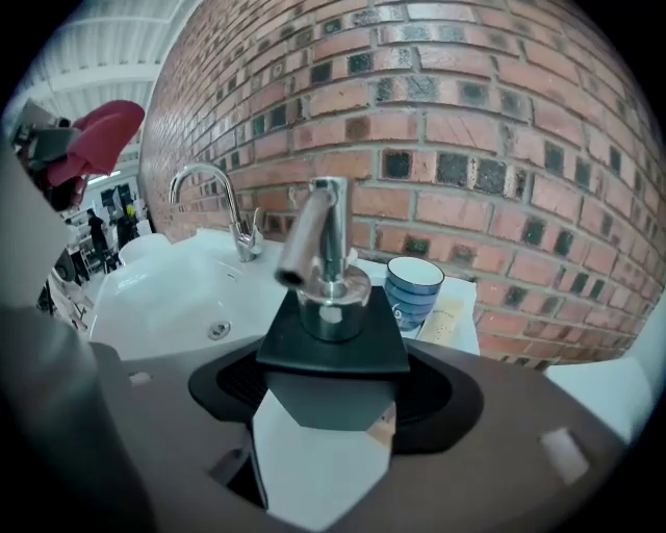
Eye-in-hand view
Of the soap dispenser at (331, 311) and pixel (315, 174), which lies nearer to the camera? The soap dispenser at (331, 311).
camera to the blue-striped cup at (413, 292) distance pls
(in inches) 6.7 inches.
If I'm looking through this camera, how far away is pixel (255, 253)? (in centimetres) 38.6 centimetres.
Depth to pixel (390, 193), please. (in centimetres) 23.7 centimetres.
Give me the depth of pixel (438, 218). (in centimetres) 21.5 centimetres.
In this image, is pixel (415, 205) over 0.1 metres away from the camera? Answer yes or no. Yes.
